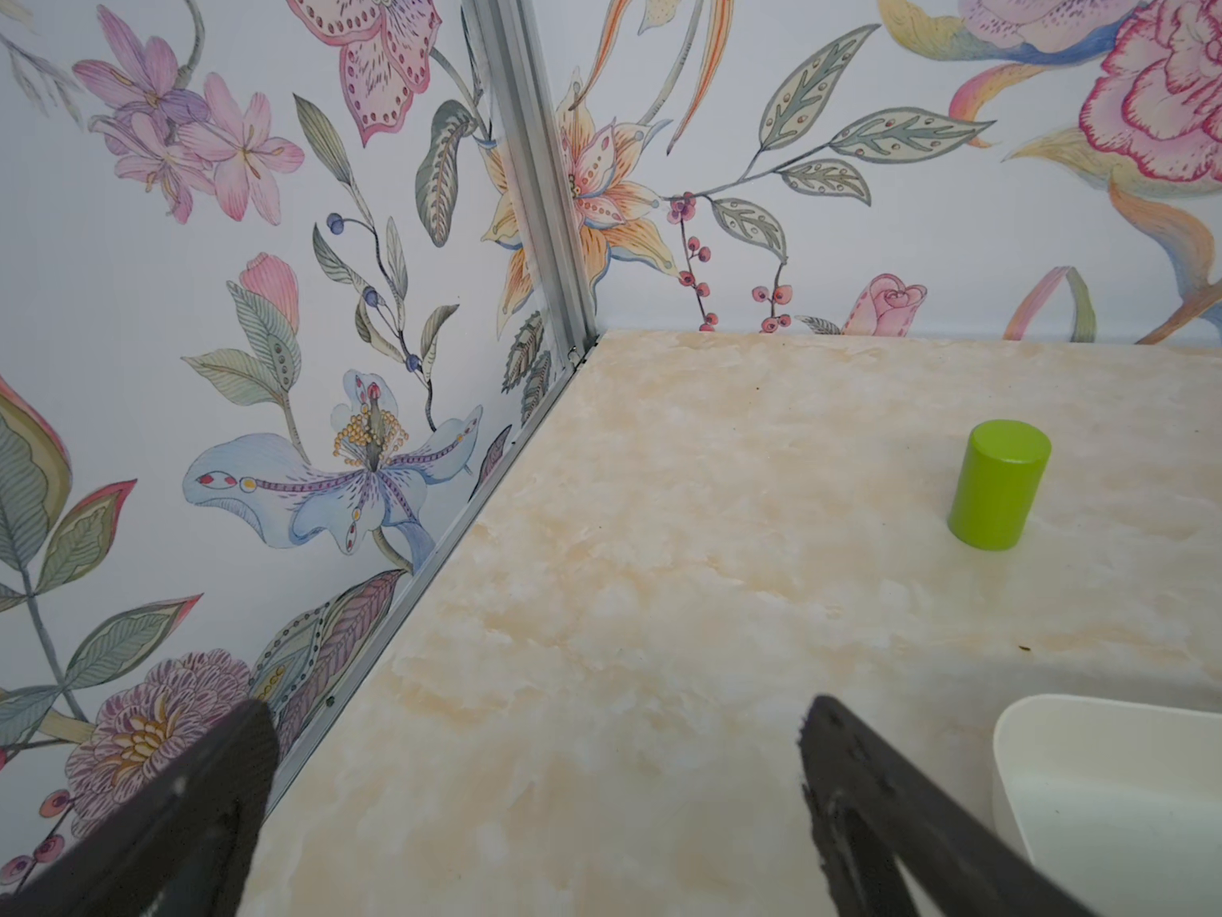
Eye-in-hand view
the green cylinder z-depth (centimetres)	24.3
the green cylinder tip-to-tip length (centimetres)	6.2
